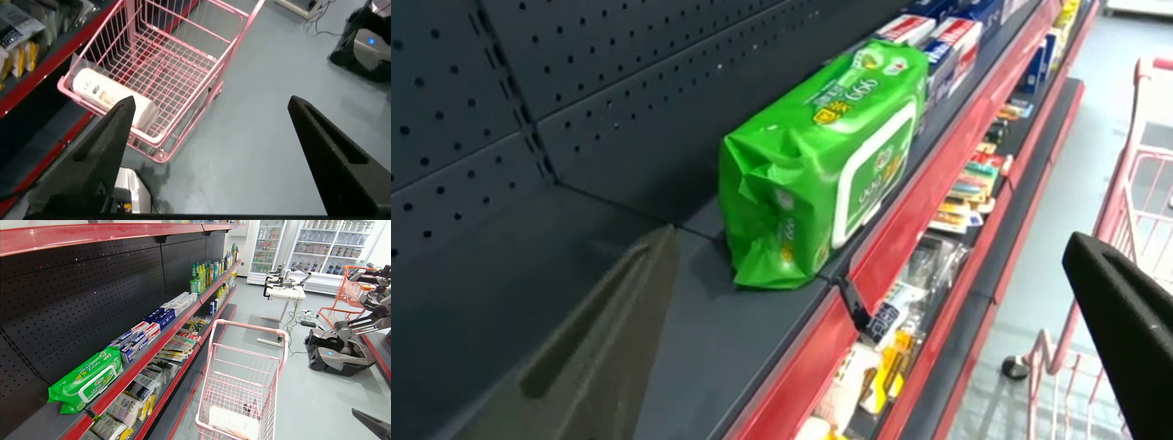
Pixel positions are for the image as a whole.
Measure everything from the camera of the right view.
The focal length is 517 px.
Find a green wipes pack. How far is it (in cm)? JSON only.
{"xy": [831, 155], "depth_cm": 29.9}
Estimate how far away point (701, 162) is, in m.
0.480
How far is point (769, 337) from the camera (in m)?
0.321
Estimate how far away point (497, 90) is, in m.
0.409
